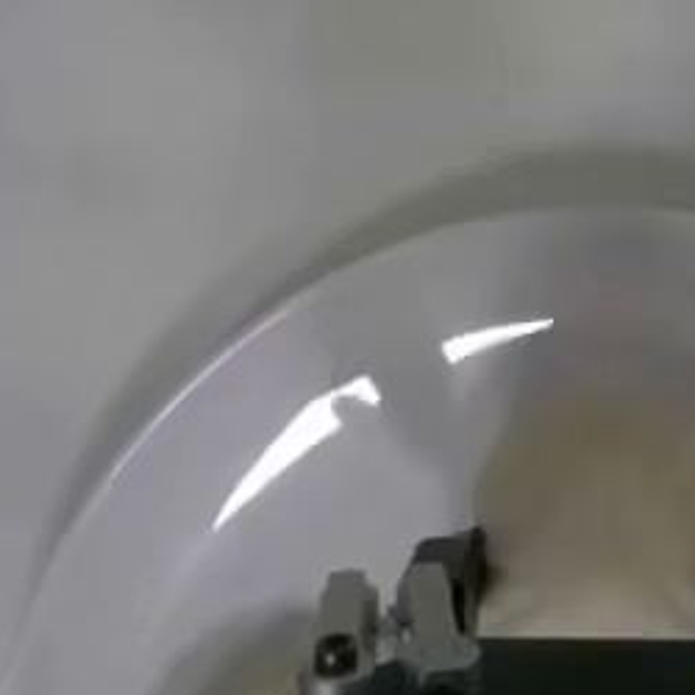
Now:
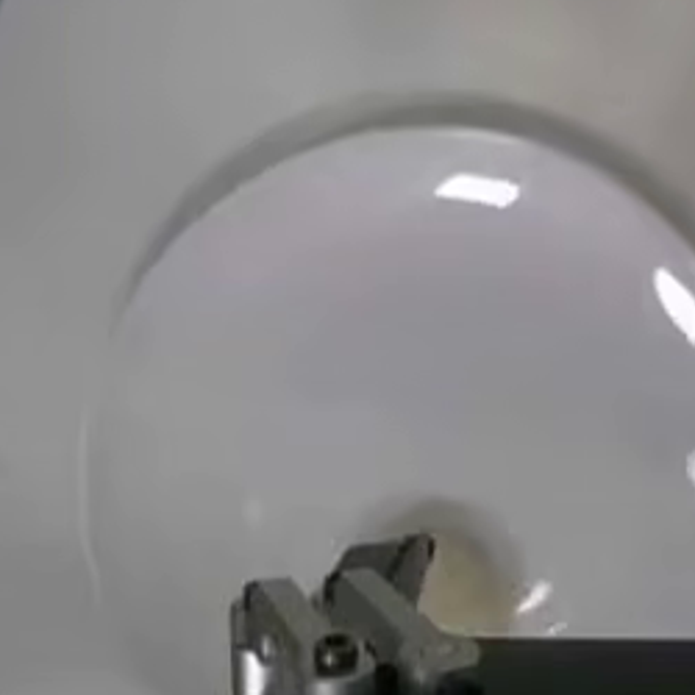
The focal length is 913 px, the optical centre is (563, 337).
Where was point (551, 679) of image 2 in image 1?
on the gripper
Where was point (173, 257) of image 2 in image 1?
[67, 583]
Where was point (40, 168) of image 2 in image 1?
out of view
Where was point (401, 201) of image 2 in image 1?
[409, 371]
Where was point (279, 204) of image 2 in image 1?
[212, 441]
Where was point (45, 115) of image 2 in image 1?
out of view
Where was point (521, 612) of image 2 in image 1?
out of view
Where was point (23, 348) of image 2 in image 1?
out of view
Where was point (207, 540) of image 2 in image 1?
out of view
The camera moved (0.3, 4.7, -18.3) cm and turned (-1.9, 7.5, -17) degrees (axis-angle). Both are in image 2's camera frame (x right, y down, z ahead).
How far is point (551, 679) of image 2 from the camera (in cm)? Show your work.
Match in image 1: it moves with the camera, so can't triangulate
Depth by eye ≈ 15.3 cm
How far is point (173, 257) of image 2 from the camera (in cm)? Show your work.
Match in image 1: (67, 583)
Lens distortion: small
With the camera's turn undone = (67, 583) rotated by (1.9, -7.5, 17) degrees = (-148, 385)
Parallax in x = -148 − 173 = -321 px
Pixels from centre = -148 − 563 = -711 px
Depth = (focal length × move right − pixels from centre × move ahead) / parallax = (913 × 0.3 − (-711) × (-18.3)) / (-321) = (273.9 − 13011.3) / (-321) = -12737.4 / (-321) = 39.7 cm
